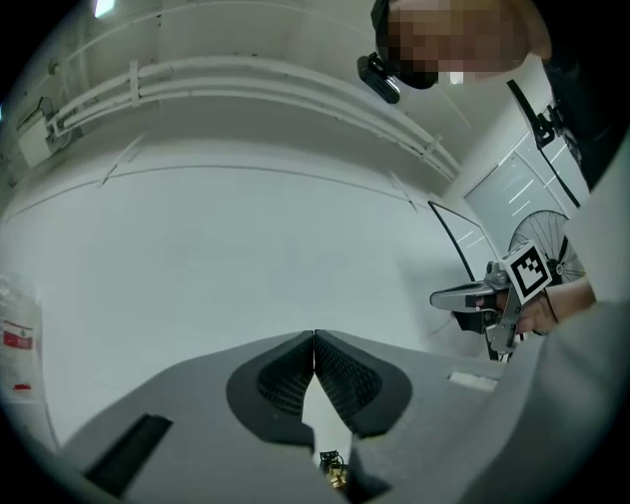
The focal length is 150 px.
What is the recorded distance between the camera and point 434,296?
0.207 meters

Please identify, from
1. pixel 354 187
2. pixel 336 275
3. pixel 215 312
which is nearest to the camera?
pixel 215 312

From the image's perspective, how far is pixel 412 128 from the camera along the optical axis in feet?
3.046

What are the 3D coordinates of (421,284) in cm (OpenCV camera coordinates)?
(64.8, 19.9, 79.6)

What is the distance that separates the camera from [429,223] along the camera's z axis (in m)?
1.243

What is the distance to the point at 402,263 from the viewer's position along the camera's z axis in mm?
828

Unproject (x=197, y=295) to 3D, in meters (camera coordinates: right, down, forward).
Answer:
(-0.407, 0.151, 0.433)

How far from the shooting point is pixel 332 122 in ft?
3.535

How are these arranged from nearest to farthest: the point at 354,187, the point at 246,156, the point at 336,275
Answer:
the point at 336,275
the point at 246,156
the point at 354,187

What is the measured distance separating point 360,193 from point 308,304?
908 millimetres

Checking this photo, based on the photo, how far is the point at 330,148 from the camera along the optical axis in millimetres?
1269

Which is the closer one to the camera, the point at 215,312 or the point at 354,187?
the point at 215,312

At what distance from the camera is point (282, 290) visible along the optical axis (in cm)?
54.1

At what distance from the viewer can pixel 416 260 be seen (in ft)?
2.919

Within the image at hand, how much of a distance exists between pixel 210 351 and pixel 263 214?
600mm

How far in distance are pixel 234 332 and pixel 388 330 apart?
2.032 ft

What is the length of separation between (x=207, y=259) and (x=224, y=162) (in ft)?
2.312

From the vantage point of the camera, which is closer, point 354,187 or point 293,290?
point 293,290

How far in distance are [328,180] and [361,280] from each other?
0.751 m

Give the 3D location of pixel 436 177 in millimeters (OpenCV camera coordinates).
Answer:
(1710, -1060, 1667)

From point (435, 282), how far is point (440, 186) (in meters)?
2.054

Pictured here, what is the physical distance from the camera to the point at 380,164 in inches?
59.03

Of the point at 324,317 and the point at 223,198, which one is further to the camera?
the point at 223,198
